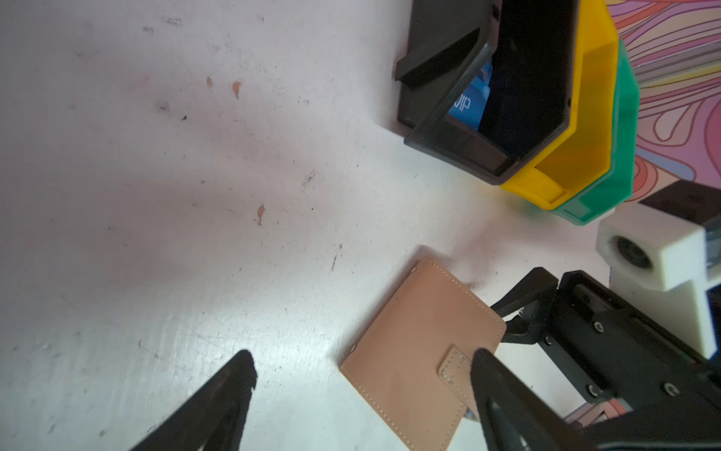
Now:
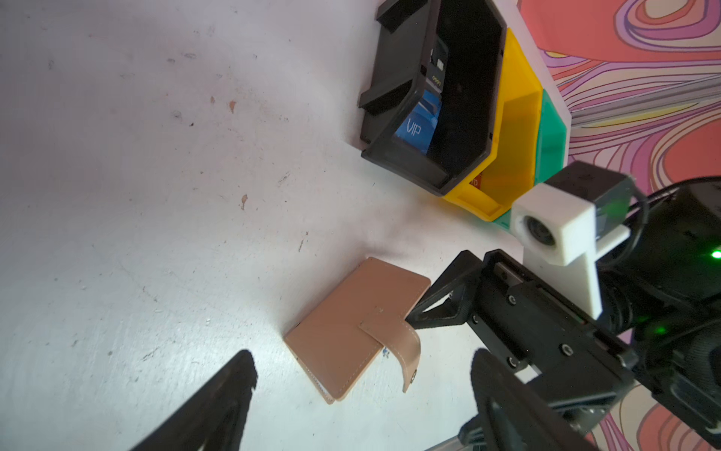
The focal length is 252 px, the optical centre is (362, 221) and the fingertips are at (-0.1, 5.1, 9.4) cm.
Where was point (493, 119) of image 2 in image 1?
[571, 80]
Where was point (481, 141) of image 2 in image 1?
[555, 110]
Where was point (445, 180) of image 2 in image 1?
[506, 165]
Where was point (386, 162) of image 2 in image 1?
[435, 148]
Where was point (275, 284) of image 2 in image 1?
[306, 314]
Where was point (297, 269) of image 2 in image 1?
[332, 292]
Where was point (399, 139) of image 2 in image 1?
[452, 118]
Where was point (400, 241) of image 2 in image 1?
[449, 243]
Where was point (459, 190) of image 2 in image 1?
[521, 175]
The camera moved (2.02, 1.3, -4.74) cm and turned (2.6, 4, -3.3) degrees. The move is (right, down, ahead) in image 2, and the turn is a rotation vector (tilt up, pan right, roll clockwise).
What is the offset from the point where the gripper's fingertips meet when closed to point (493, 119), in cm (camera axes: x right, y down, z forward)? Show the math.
Same point in image 1: (571, 80)
Lens distortion: small
With the camera's turn undone = (571, 80) rotated by (-2.6, -4, 3.3) degrees = (546, 112)
Shift in x = 546 - 493 = 53 px
Pixels from centre = 546 - 362 = 184 px
Depth = (focal length × move right - pixels from centre × move ahead) / shift = (252 × 2.02 - 184 × (-4.74)) / 53 = (509.04 - (-872.16)) / 53 = 1381.2 / 53 = 26.1 cm
Right of the camera ≈ 13.6 cm
Down from the camera ≈ -9.9 cm
Offset = (right, down, depth) - fingertips = (13.6, -9.9, 26.1) - (-0.1, 5.1, 9.4) = (13.7, -15.0, 16.7) cm
Between the fingers? no
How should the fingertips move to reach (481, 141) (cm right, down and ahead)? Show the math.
Same point in image 1: (555, 110)
Lens distortion: small
With the camera's turn undone = (555, 110) rotated by (-2.6, -4, 3.3) degrees = (531, 138)
Shift in x = 531 - 481 = 50 px
Pixels from centre = 531 - 362 = 169 px
Depth = (focal length × move right - pixels from centre × move ahead) / shift = (252 × 2.02 - 169 × (-4.74)) / 50 = (509.04 - (-801.06)) / 50 = 1310.1 / 50 = 26.2 cm
Right of the camera ≈ 12.4 cm
Down from the camera ≈ -7.8 cm
Offset = (right, down, depth) - fingertips = (12.4, -7.8, 26.2) - (-0.1, 5.1, 9.4) = (12.5, -12.9, 16.8) cm
Between the fingers? no
